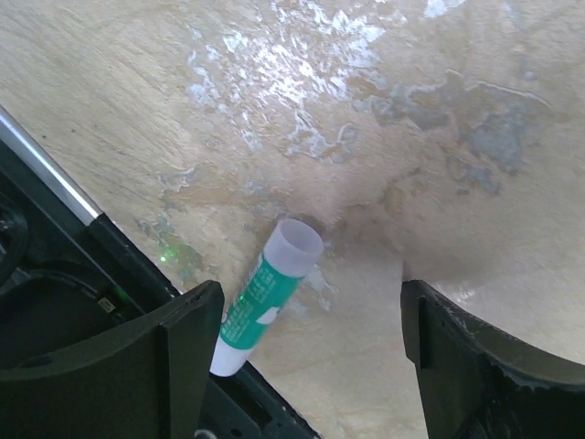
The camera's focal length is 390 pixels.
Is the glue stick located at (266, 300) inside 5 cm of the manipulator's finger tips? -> yes
